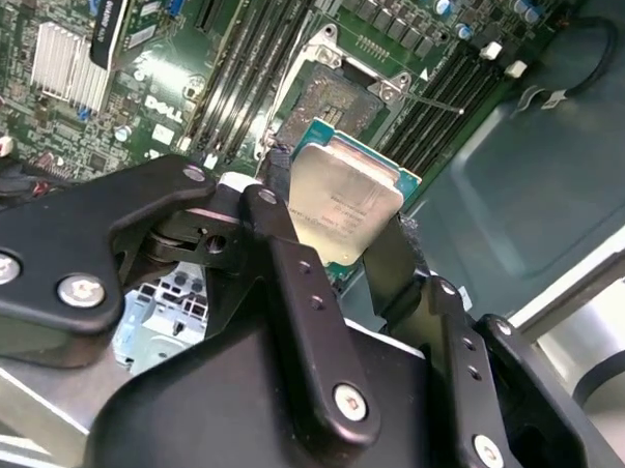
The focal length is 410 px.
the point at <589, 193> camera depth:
181 millimeters
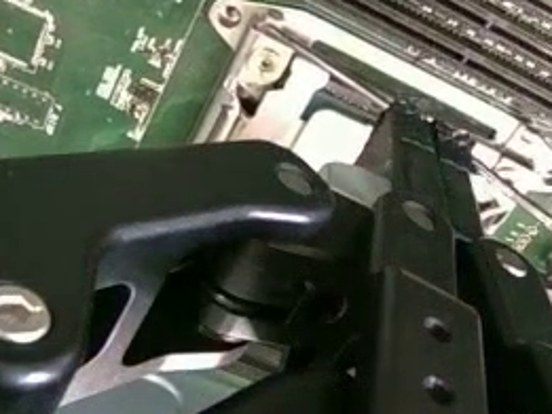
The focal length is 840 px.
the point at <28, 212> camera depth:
86 millimeters
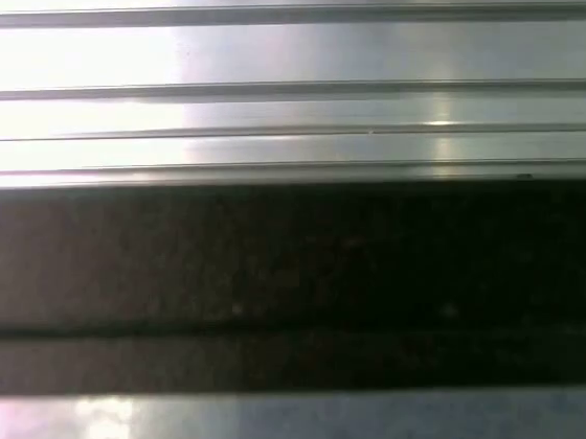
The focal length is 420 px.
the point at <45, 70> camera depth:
205 millimeters
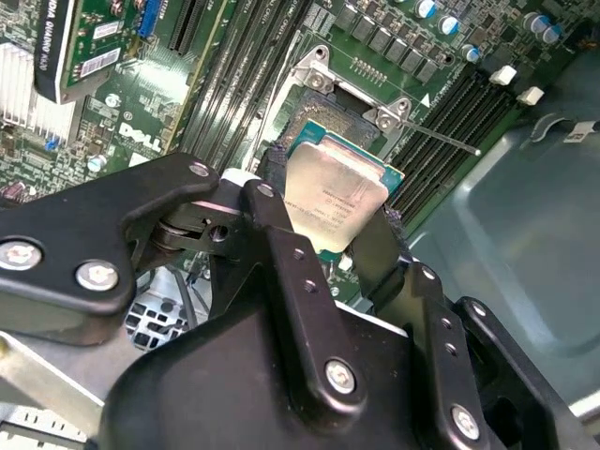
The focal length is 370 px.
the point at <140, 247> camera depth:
89 millimeters
